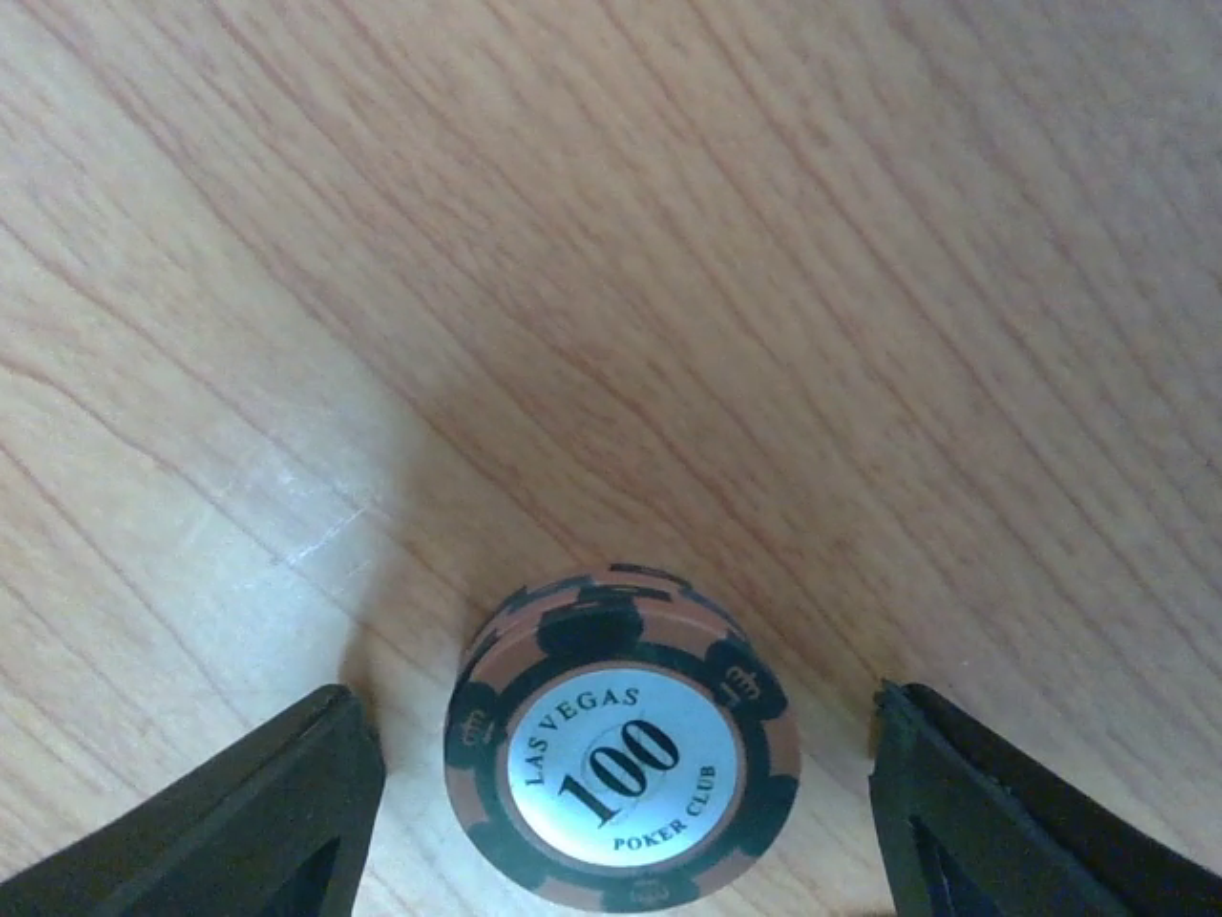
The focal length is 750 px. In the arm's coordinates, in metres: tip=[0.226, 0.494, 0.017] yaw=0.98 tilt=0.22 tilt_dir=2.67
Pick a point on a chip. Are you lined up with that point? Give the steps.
Chip: at (625, 763)
Where the gripper would land: (620, 722)
Offset right in the image ≈ 0.001 m
Offset up in the image ≈ 0.003 m
Image right, in the arm's axes = (cos(yaw), sin(yaw)) = (cos(0.98), sin(0.98)) = (0.557, 0.830)
Image up, in the arm's axes = (-sin(yaw), cos(yaw)) = (-0.830, 0.557)
Move = offset right * image right + offset up * image up = 0.001 * (0.557, 0.830) + 0.003 * (-0.830, 0.557) = (-0.002, 0.003) m
New position = tip + move = (0.226, 0.494) + (-0.002, 0.003) = (0.224, 0.497) m
Length of the move = sqrt((-0.002)^2 + 0.003^2) = 0.004 m
Lined up (within 0.02 m)? 0.004 < 0.02, so yes
